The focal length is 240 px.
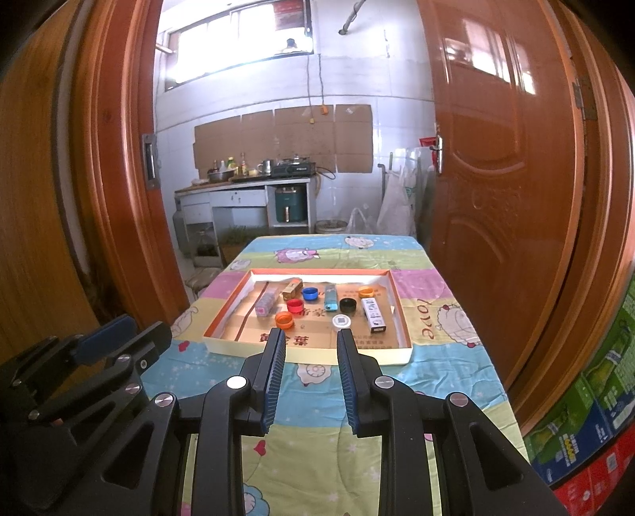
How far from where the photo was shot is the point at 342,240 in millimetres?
746

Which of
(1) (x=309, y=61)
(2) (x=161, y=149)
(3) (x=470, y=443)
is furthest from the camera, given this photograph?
(2) (x=161, y=149)

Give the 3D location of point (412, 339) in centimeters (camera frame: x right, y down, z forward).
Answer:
(15.4, 10.6, 34.7)

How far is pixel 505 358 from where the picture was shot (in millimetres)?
511

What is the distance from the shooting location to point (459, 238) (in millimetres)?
846

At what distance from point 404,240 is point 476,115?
531 millimetres

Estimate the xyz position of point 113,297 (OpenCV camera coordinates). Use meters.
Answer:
(-0.327, 0.042, 0.302)

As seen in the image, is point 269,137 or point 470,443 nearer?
point 470,443

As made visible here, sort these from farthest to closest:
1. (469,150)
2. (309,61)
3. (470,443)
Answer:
(309,61) > (469,150) > (470,443)

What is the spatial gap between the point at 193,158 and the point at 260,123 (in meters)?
0.837

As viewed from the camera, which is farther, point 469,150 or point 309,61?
point 309,61

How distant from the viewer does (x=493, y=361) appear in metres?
0.570

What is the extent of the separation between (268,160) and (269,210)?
0.606 m

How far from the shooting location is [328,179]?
2.129 m

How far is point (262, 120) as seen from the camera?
1.971 meters

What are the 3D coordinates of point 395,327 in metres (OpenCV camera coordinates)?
(0.133, 0.090, 0.373)

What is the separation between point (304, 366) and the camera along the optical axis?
31.8 cm

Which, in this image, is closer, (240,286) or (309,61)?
(240,286)

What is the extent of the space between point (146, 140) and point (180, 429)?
1.445 ft

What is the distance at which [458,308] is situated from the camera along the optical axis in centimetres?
40.7

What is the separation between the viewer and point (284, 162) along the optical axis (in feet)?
5.738

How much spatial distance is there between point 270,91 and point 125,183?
2.206 metres

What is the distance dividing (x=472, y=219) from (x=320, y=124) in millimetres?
1744
